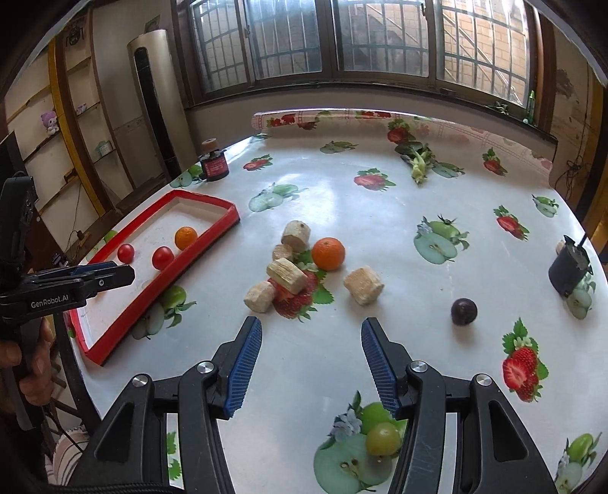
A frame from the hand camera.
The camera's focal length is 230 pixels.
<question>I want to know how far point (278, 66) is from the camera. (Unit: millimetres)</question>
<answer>It's 1288 mm away.</answer>
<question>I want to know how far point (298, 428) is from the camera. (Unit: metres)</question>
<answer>The camera is 0.149 m from point (298, 428).</answer>
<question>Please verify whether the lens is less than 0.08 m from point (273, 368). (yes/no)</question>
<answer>No</answer>
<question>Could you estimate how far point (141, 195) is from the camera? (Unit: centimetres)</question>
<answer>Somewhere near 127.5 cm.</answer>
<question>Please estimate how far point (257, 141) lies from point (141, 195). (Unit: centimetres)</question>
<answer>Best guess: 121.8 cm.</answer>
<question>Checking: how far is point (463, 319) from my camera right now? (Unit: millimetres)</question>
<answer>Maybe 183 mm.</answer>
